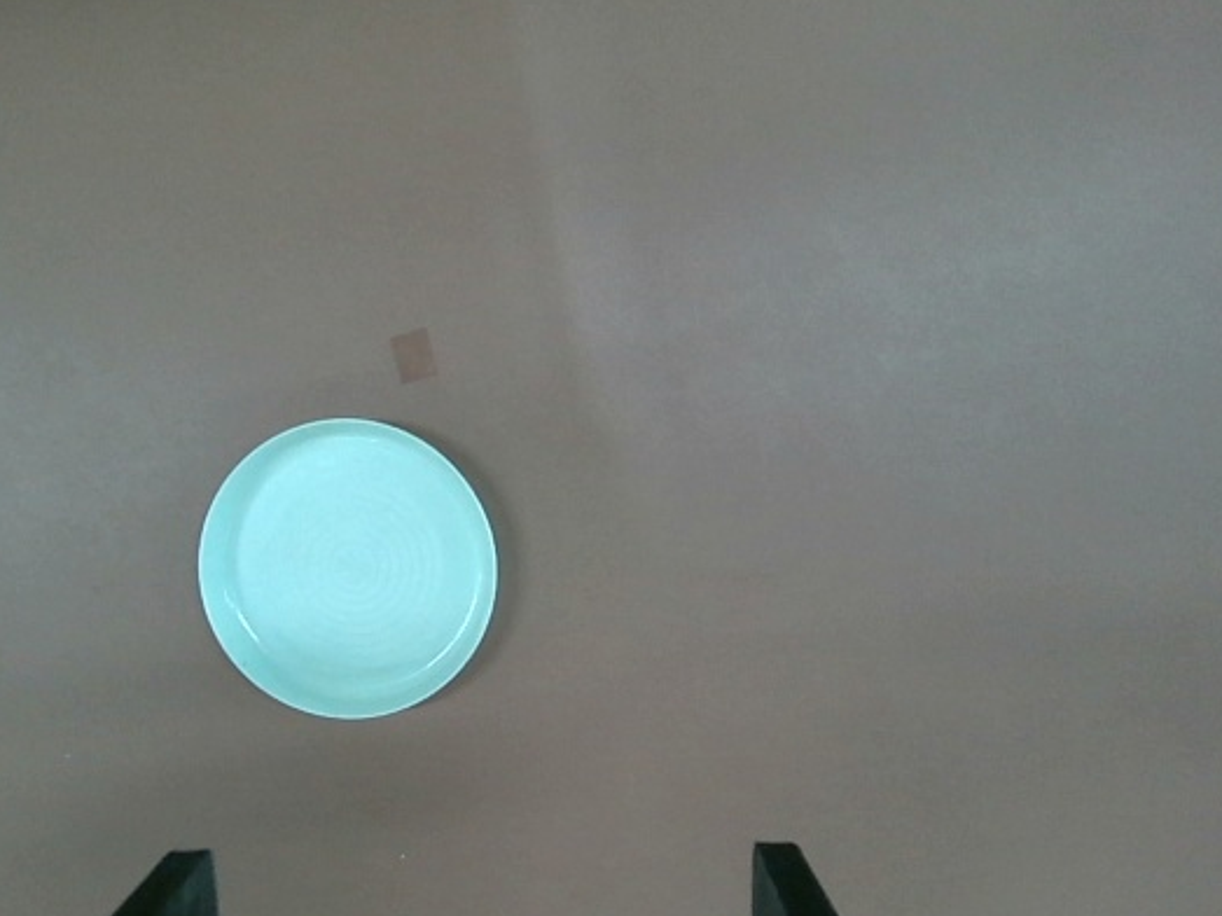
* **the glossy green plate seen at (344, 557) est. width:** 7 inches
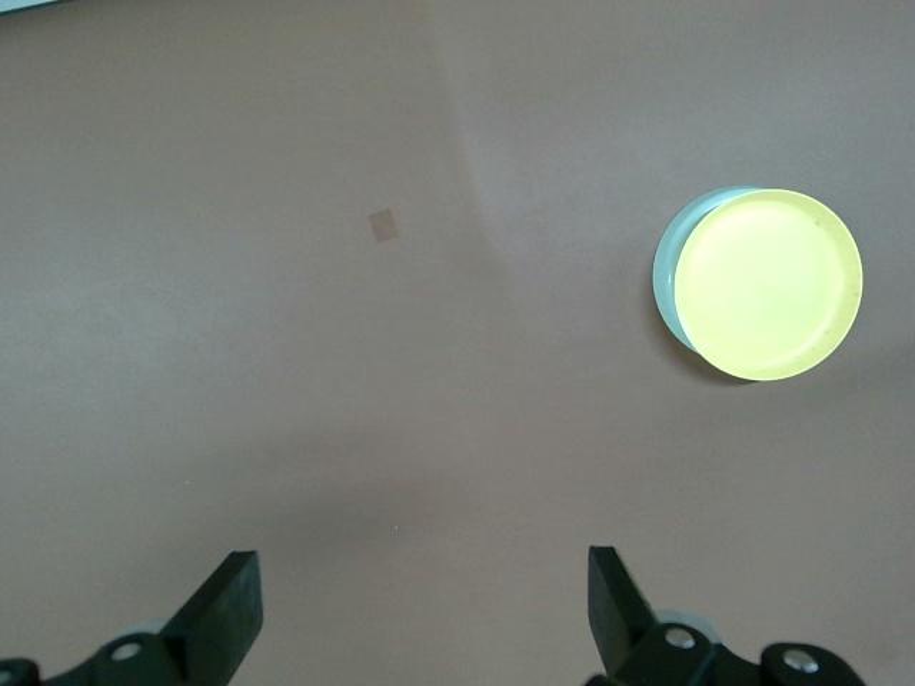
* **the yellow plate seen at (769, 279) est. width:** 7 inches
